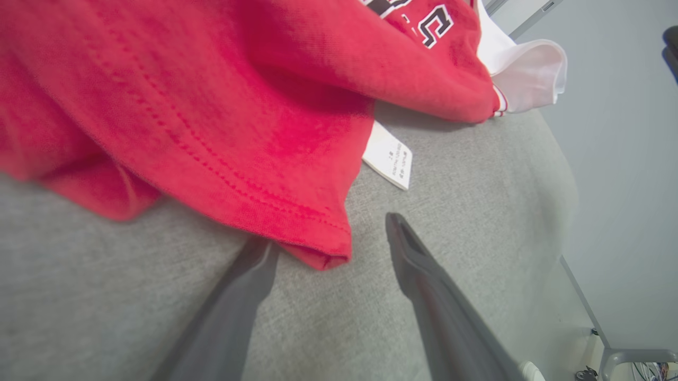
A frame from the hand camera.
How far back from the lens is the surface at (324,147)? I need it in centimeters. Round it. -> around 10 cm
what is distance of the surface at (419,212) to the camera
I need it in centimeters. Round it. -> around 14 cm
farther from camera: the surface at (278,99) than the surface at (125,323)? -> yes
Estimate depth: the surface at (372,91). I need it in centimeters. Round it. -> around 10 cm
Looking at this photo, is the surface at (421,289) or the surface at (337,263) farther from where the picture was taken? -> the surface at (337,263)
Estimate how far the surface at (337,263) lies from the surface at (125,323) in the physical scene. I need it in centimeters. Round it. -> around 6 cm
